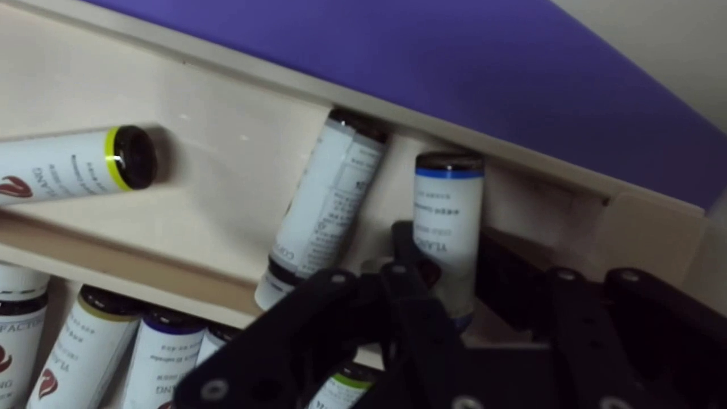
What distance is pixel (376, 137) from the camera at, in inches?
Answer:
Depth: 5.8in.
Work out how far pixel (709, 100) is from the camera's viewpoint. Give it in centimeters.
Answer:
17.0cm, roughly.
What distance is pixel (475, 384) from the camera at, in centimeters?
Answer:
7.4cm.
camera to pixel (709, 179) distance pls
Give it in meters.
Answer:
The depth is 0.173m.
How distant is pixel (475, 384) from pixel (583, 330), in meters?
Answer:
approx 0.035m
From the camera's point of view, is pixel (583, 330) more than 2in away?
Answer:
Yes.
